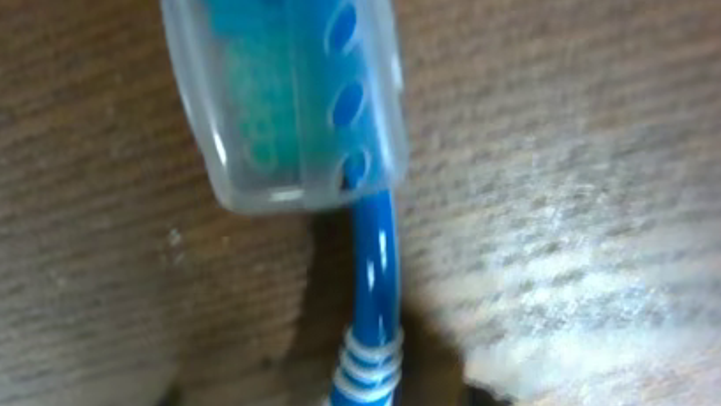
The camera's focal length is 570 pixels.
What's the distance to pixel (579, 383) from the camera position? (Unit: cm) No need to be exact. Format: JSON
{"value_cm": 10}
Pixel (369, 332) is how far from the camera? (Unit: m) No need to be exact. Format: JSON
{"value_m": 0.08}
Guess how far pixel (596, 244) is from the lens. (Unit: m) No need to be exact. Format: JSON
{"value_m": 0.09}
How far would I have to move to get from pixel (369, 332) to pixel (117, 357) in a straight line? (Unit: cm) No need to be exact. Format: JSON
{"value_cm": 4}
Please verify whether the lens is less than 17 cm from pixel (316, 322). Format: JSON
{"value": true}
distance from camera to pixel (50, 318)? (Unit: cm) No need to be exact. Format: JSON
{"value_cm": 8}
